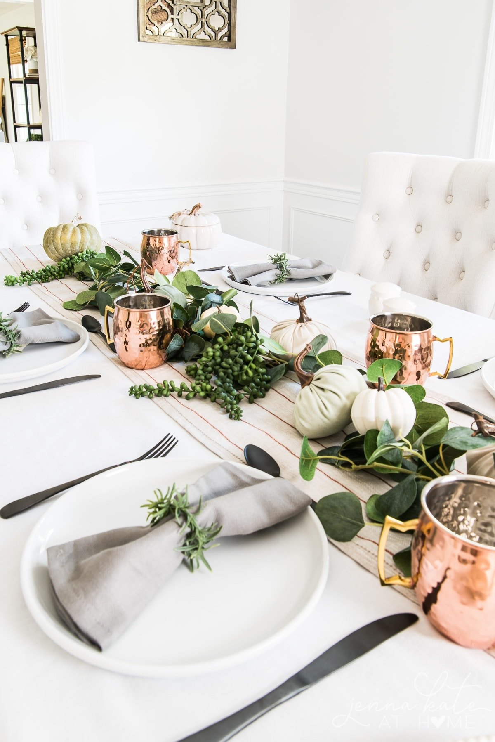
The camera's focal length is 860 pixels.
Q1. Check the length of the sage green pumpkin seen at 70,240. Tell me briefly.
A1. 13.1 centimetres or so.

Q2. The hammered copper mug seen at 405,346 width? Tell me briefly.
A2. About 12.4 centimetres.

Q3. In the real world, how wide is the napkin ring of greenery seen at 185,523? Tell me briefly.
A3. 5.1 centimetres, roughly.

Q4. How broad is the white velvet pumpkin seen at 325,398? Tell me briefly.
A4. Roughly 9.5 centimetres.

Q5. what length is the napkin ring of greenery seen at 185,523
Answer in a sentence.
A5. It measures roughly 9.3 centimetres.

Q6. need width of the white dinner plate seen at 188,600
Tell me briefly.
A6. 27.8 centimetres or so.

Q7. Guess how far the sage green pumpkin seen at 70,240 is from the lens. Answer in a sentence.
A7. I'd say 197.0 centimetres.

